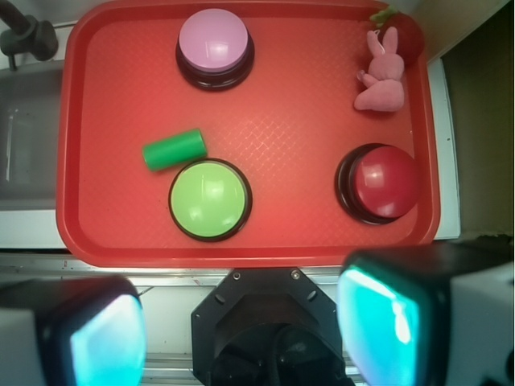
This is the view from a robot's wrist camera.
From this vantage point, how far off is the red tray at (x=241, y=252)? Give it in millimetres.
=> I'd estimate 278 millimetres.
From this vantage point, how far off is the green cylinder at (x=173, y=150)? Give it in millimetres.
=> I'd estimate 263 millimetres.
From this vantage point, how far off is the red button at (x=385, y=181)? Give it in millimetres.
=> I'd estimate 259 millimetres.
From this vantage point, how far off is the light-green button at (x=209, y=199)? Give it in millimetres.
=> I'd estimate 254 millimetres.
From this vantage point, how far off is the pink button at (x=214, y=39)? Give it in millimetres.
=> I'd estimate 261 millimetres.
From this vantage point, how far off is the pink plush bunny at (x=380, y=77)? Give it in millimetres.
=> I'd estimate 267 millimetres.
